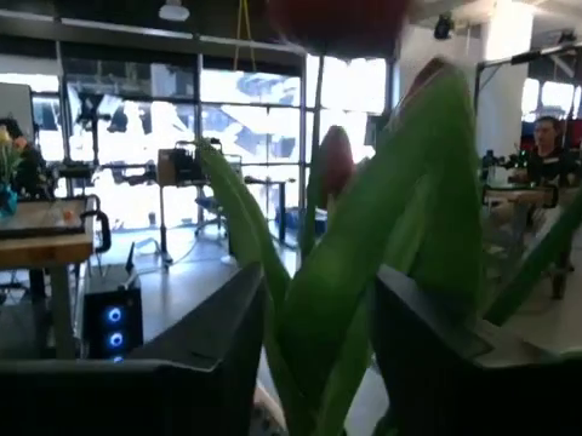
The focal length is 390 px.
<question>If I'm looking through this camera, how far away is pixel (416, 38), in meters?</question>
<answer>5.099</answer>
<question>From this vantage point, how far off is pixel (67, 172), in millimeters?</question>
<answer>2917</answer>
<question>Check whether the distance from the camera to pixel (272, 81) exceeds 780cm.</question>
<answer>no</answer>
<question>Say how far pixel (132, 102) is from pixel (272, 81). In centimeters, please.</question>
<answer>161.4</answer>
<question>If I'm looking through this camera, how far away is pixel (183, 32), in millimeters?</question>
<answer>4362</answer>
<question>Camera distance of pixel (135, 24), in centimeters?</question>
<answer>416.6</answer>
